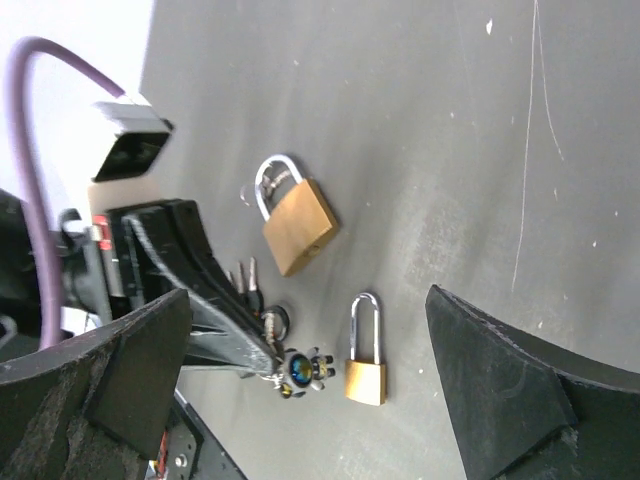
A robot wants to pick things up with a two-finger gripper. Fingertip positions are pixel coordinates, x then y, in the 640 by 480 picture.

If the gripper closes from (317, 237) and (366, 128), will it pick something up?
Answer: No

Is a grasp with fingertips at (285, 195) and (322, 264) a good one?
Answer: Yes

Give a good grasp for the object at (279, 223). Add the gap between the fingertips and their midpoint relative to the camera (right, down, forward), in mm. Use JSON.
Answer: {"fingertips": [[285, 278], [328, 182]], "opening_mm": 90, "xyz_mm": [-11, -9, 318]}

